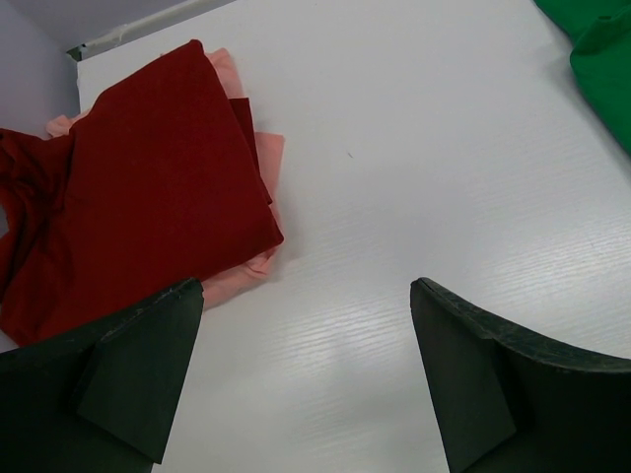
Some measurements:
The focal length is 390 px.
Would moving the gripper to the right take it toward the green shirt near x=607, y=69? Yep.
In this image, would the red shirt near x=147, y=178 be right or left of the green shirt near x=607, y=69? left
To head to the red shirt near x=147, y=178, should the green shirt near x=607, y=69 move down or up in the image? down
